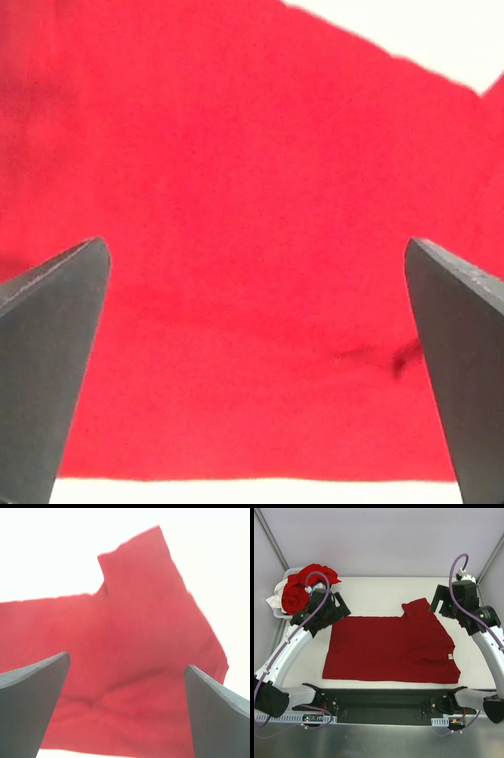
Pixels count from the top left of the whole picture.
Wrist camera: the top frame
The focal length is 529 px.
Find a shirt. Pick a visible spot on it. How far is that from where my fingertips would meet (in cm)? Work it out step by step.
Where the fingertips would meet: pixel (253, 250), depth ≈ 14.9 cm
Shirt: pixel (257, 196), depth ≈ 37.0 cm
Forward = object depth − fingertip depth = 37.0 − 14.9 = 22.1 cm
Right of the fingertips ≈ 0.0 cm
Down from the fingertips ≈ -1.2 cm
Straight-line distance = √(forward² + right² + down²) = √(22.1² + 0.0² + (-1.2)²) = 22.1 cm
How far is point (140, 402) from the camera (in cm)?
35.1
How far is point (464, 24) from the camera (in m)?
0.427
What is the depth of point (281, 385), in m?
0.393
